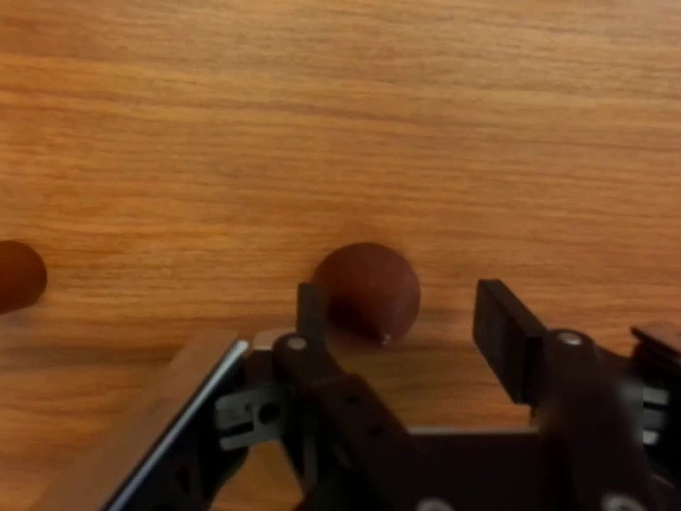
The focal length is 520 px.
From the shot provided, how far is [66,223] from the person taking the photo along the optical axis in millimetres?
172

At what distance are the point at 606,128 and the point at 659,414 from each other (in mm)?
98

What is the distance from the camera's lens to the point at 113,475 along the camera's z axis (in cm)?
7.9

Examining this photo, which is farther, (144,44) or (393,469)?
(144,44)

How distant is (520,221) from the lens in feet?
0.594

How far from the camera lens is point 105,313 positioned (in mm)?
179

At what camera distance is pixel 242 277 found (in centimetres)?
17.9

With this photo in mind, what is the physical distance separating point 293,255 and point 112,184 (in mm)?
65

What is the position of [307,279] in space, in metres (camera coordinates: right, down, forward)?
(-0.012, 0.009, 0.181)

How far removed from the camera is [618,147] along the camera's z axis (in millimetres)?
178

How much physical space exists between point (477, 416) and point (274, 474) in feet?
0.257

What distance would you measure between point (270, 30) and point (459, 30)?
6.0 cm

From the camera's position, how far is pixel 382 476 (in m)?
0.075

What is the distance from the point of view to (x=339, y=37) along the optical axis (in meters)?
0.167

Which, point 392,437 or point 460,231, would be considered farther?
point 460,231

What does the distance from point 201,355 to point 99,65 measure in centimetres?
10.6

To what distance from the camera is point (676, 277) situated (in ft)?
0.616

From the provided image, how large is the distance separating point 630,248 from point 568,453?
0.128 meters

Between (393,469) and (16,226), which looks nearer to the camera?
(393,469)

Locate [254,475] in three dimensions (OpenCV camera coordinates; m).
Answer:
(-0.033, 0.083, 0.194)

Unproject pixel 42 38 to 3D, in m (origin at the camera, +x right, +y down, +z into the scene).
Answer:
(-0.095, -0.069, 0.161)
